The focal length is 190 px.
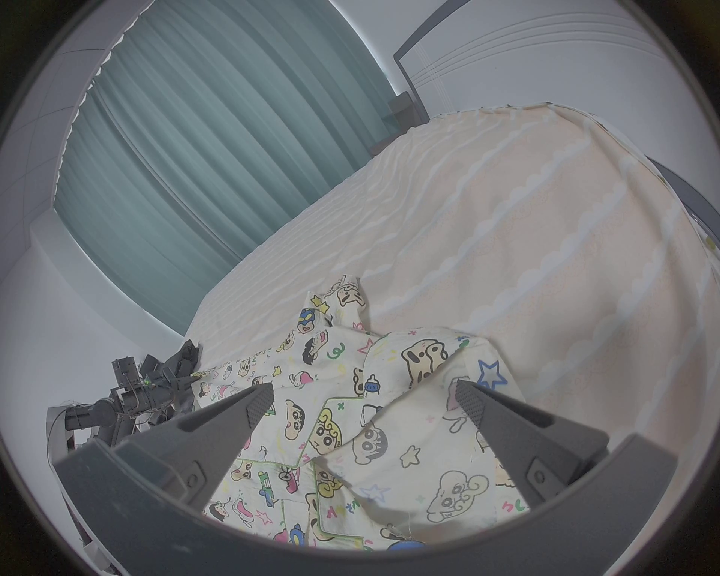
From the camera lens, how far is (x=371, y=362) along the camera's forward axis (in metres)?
0.188

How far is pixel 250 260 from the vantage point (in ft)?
3.332

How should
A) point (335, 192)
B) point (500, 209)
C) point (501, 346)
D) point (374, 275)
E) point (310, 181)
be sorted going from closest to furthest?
point (501, 346) → point (500, 209) → point (374, 275) → point (335, 192) → point (310, 181)

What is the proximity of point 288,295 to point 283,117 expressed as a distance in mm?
1246

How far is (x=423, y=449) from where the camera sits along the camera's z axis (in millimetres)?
126

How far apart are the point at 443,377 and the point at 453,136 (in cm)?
41.5

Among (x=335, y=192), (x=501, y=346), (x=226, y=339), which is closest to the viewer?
(x=501, y=346)

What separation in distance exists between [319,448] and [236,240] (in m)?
1.652

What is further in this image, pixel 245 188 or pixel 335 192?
pixel 245 188

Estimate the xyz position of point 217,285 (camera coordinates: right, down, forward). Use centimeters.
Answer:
(-104.0, -1.5, 123.8)

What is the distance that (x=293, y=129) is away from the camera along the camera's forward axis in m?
1.004

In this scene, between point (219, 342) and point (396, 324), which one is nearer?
point (396, 324)

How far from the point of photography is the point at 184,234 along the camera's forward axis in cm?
124.2

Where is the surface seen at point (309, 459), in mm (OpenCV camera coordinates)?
(-54, 184, 164)

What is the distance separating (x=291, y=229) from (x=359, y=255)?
0.656m

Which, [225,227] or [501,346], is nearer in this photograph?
[501,346]

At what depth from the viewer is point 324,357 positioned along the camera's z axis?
22.9 centimetres

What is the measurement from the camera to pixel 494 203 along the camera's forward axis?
183 millimetres

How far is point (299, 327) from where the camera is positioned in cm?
30.6

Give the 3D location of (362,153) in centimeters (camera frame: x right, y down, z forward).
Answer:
(2.6, -94.5, 120.0)

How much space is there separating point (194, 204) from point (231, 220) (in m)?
0.333

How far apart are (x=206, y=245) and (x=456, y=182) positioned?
5.933 ft

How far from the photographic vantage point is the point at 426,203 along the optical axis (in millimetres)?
289
